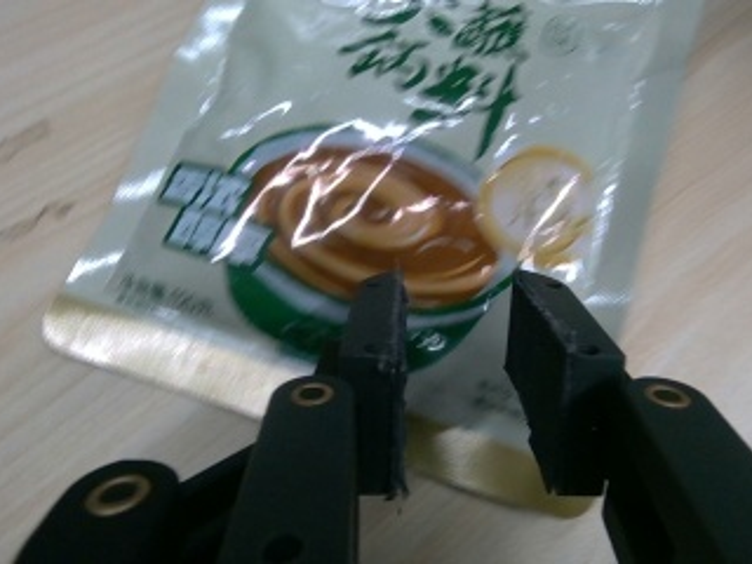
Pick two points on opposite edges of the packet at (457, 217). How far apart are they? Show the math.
Real span ≈ 13.5 cm
Endpoints: (139, 143), (636, 259)
Apparent span = √((636 − 139)² + (259 − 143)²) = 510 px
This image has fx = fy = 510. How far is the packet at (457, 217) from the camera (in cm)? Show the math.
Depth = focal length × real span ÷ apparent span = 510 × 13.5 ÷ 510 = 13.5 cm
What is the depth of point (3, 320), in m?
0.120
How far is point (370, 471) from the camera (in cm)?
7.2
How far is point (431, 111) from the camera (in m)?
0.127
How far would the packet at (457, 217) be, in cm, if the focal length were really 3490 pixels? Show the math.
Depth = focal length × real span ÷ apparent span = 3490 × 13.5 ÷ 510 = 92.4 cm
